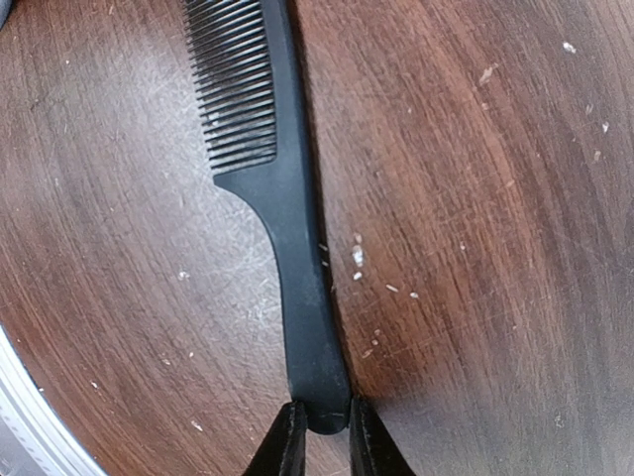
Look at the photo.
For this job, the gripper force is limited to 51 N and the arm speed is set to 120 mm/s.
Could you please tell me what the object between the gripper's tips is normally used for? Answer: It is normally used for tidying and untangling hair.
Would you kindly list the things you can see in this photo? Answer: I can see a black comb, the dark tips of a gripper, and a brown wood-grain surface with a pale edge at the lower left.
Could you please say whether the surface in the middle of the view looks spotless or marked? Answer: Marked with pale specks
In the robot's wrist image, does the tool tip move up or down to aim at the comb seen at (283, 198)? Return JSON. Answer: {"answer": "up"}
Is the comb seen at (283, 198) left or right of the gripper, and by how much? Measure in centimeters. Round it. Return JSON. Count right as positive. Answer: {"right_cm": -1}
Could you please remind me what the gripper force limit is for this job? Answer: The gripper force is limited to 51 N.
